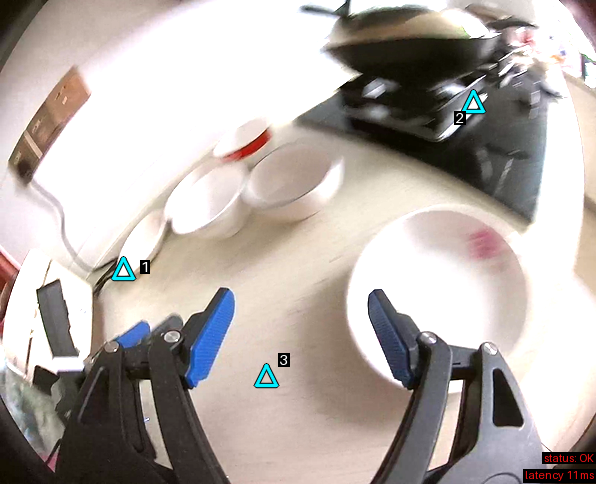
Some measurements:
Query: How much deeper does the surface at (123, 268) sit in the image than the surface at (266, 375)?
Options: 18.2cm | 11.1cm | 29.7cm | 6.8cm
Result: 18.2cm
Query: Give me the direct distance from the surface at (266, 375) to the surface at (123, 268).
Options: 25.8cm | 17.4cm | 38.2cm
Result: 38.2cm
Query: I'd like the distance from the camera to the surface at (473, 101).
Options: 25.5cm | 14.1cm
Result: 25.5cm
